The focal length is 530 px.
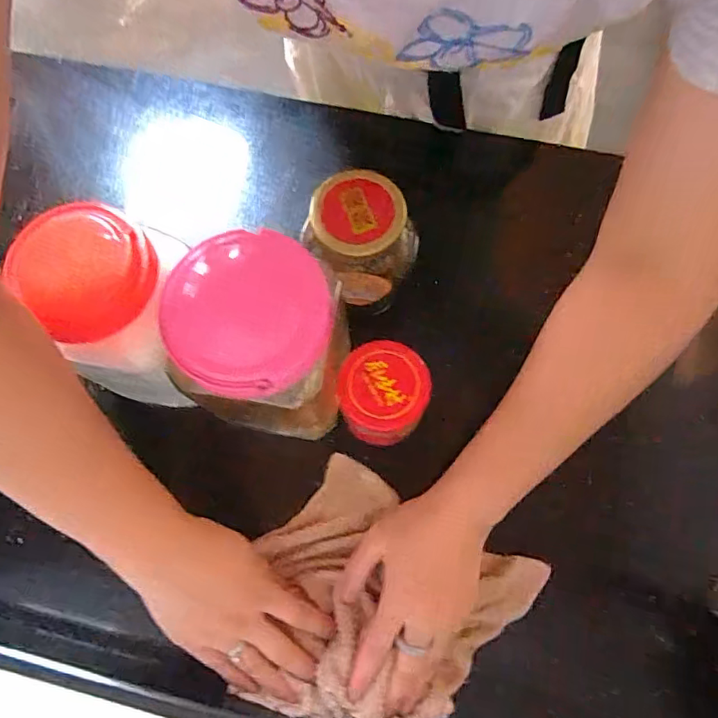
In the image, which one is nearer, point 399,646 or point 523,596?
point 399,646

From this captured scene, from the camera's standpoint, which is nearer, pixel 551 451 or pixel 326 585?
pixel 551 451

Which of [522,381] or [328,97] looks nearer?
[522,381]

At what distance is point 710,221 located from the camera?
1.023ft

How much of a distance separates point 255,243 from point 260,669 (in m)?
0.31

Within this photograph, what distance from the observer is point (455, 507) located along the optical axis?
38.3 centimetres

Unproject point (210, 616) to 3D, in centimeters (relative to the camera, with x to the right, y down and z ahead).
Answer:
(-10.8, 18.8, 38.4)

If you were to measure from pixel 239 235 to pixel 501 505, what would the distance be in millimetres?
261

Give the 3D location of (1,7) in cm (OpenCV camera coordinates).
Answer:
(-15.2, -15.0, 22.7)

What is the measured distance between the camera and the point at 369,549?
0.40m

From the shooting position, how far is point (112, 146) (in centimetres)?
60.3

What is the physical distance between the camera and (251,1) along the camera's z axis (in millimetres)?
292

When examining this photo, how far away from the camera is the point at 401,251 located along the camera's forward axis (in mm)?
426

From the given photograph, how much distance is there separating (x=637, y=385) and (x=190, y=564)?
335mm

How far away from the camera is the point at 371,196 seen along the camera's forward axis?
404 millimetres

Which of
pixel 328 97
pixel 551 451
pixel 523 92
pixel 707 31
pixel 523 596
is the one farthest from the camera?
pixel 328 97

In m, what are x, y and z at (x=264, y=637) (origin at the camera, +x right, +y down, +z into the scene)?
(-0.071, 0.209, 0.396)

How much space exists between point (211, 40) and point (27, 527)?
174.9cm

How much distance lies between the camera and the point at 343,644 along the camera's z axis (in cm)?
39.7

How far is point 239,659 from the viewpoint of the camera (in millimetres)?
389

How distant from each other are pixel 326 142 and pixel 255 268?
313mm

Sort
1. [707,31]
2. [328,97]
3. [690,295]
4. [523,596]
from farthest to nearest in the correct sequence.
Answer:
[328,97] → [523,596] → [690,295] → [707,31]

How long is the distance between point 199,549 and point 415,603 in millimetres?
163
